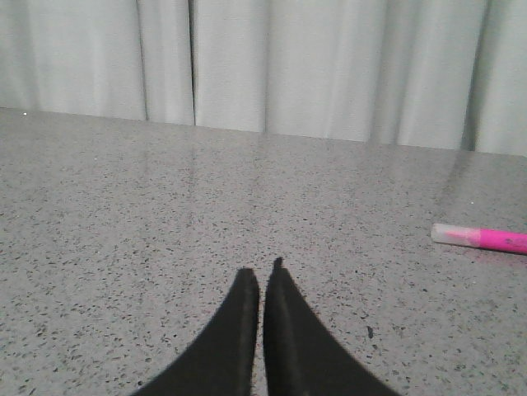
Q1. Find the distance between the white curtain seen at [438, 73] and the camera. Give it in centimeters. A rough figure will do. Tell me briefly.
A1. Somewhere near 57 cm.

